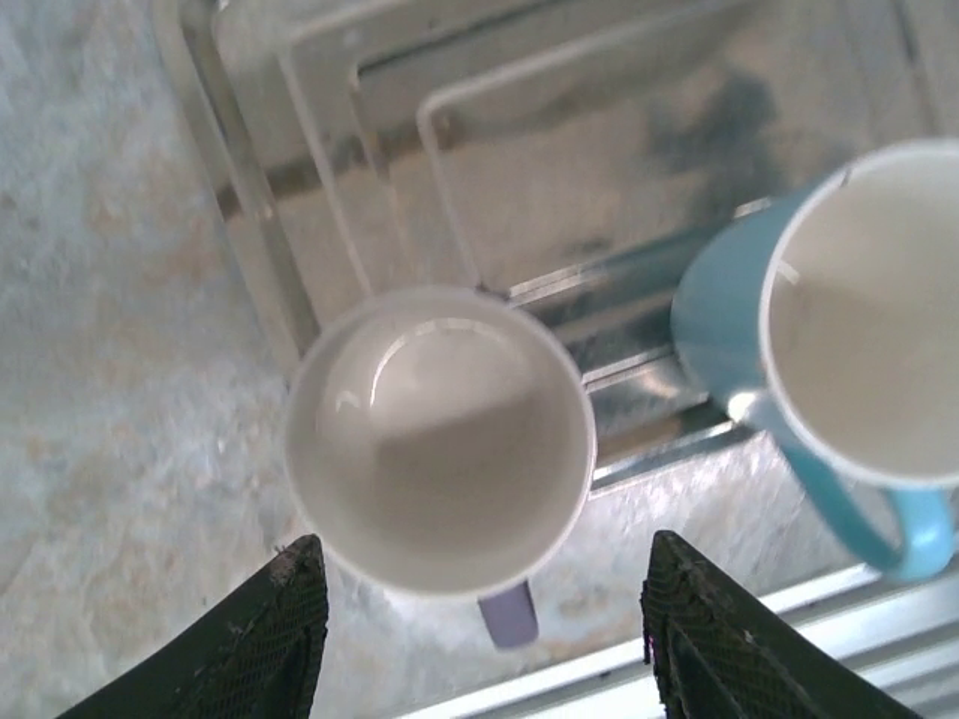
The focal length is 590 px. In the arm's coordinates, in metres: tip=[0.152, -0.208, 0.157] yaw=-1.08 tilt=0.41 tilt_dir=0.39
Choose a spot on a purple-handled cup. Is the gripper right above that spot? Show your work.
Purple-handled cup: pixel (439, 435)
Going straight down, the gripper lands at: (469, 414)
Error right in the image: about -0.013 m
Error up in the image: about -0.009 m
Image right, in the arm's axes = (cos(yaw), sin(yaw)) = (cos(-1.08), sin(-1.08)) = (0.471, -0.882)
Image up, in the arm's axes = (-sin(yaw), cos(yaw)) = (0.882, 0.471)
Move = error right * image right + error up * image up = -0.013 * (0.471, -0.882) + (-0.009) * (0.882, 0.471) = (-0.014, 0.007) m
Target = tip + move = (0.152, -0.208) + (-0.014, 0.007) = (0.138, -0.201) m
Distance to move = sqrt((-0.014)^2 + 0.007^2) = 0.016 m
Lined up (within 0.02 m)? 0.016 < 0.02, so yes
